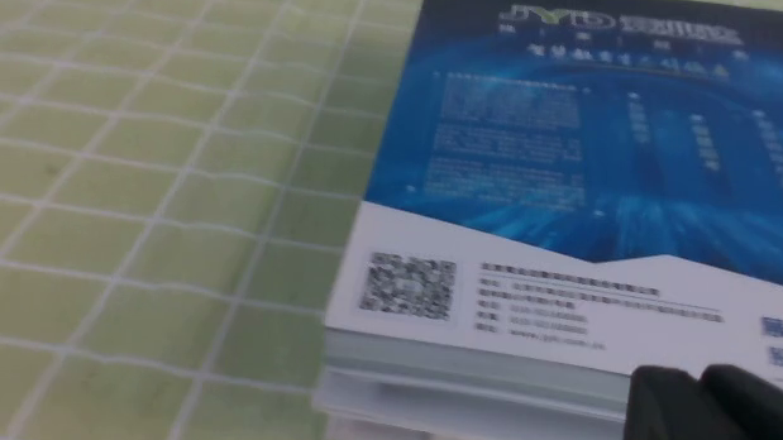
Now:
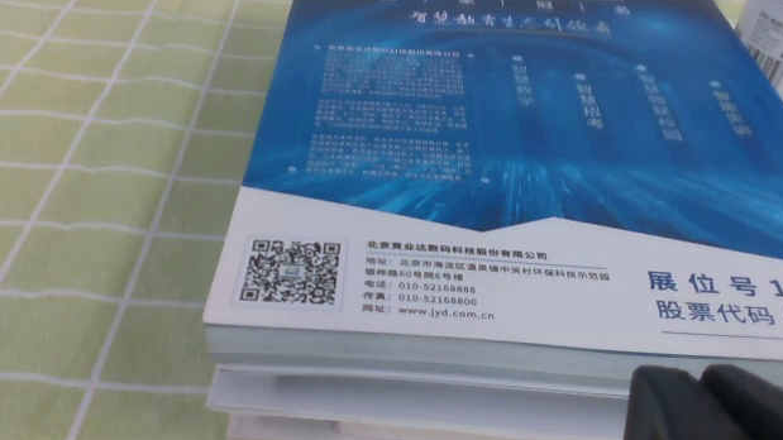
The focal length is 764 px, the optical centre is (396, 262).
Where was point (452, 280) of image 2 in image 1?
[563, 307]
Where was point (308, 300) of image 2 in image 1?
[423, 314]
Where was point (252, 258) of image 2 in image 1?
[371, 270]
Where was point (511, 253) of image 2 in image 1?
[623, 287]
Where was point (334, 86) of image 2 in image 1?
[452, 112]
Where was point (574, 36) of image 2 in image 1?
[692, 77]
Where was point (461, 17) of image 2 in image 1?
[577, 52]
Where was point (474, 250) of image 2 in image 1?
[586, 281]
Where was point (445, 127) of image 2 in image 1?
[560, 158]
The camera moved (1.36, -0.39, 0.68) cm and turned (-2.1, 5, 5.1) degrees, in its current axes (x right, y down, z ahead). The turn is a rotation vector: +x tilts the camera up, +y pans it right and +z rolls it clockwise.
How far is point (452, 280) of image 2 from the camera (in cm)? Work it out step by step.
Same point in image 1: (563, 307)
Lens distortion: small
With the camera's turn undone = (563, 307) rotated by (2.1, -5, -5.1) degrees = (496, 267)
Parallax in x = 496 - 452 = 44 px
Pixels from centre = 496 - 396 = 100 px
Depth = (focal length · move right - pixels from centre · move ahead) / parallax = (764 · 1.36 - 100 · 0.68) / 44 = (1039.04 - 68) / 44 = 971.04 / 44 = 22.1 cm
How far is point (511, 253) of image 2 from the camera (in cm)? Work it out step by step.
Same point in image 1: (623, 287)
Lens distortion: small
With the camera's turn undone = (623, 287) rotated by (2.1, -5, -5.1) degrees = (552, 242)
Parallax in x = 552 - 511 = 41 px
Pixels from centre = 552 - 396 = 156 px
Depth = (focal length · move right - pixels from centre · move ahead) / parallax = (764 · 1.36 - 156 · 0.68) / 41 = (1039.04 - 106.08) / 41 = 932.96 / 41 = 22.8 cm
